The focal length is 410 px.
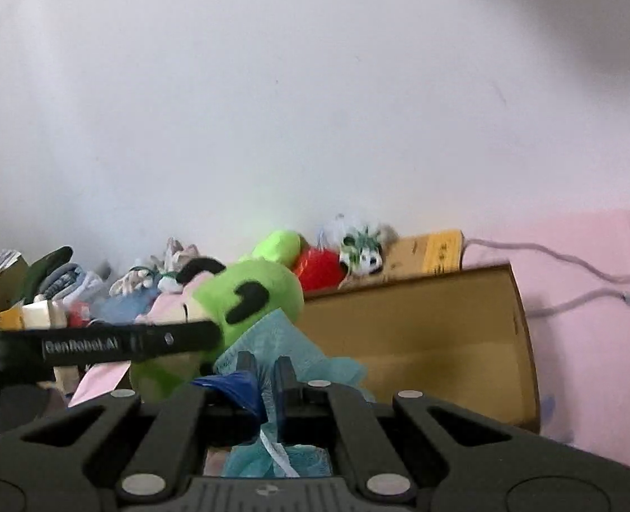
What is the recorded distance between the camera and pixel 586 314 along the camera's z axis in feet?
1.434

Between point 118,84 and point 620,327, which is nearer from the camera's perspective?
point 620,327

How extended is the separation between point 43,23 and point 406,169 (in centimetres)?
86.9

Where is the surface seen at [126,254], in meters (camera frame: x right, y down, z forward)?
(-0.508, -0.004, 1.046)

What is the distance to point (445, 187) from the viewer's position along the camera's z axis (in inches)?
25.71

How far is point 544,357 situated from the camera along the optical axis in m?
0.416

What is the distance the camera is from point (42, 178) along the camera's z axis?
39.38 inches

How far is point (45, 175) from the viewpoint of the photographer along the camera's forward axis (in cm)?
99.4

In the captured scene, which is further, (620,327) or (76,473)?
(620,327)

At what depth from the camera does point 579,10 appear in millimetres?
417

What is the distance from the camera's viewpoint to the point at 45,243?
46.72 inches

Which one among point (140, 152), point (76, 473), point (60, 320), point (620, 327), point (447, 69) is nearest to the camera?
point (76, 473)

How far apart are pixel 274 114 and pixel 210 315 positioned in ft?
1.711

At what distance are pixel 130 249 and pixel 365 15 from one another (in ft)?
2.687

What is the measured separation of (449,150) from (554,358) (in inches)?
13.89

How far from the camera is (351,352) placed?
1.710ft

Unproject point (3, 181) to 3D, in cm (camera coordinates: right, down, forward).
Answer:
(-103.7, -25.8, 109.5)

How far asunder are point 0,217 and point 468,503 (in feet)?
5.524

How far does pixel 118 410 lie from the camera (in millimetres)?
75

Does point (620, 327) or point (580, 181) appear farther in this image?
point (580, 181)

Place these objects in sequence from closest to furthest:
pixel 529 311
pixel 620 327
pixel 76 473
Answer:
pixel 76 473 < pixel 620 327 < pixel 529 311

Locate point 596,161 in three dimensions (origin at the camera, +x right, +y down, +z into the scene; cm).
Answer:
(44.2, -14.5, 52.9)

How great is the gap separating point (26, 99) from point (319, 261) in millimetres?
893
